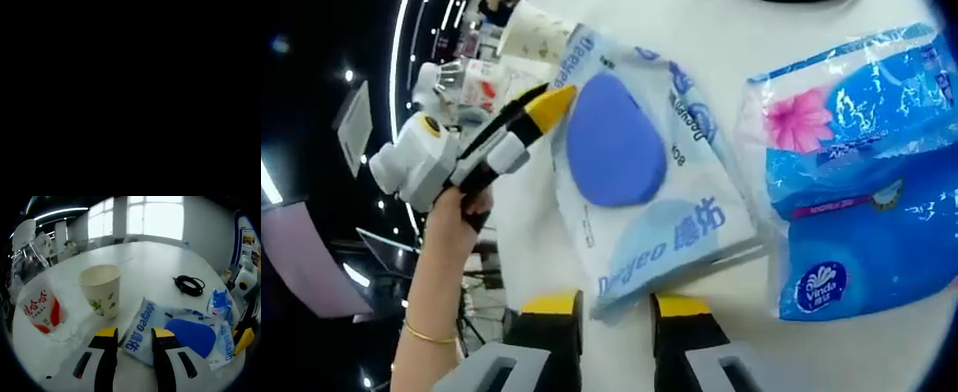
the paper cup at (100, 292) depth value: 0.101 m
lens-to-white table at (142, 257) distance: 0.472 m
the flat white-and-blue wipes pack at (179, 335) depth from viewpoint: 0.107 m
which nearer the spot at pixel (191, 312) vs the spot at pixel (133, 222): the spot at pixel (191, 312)
the spot at pixel (181, 243) depth value: 1.736 m
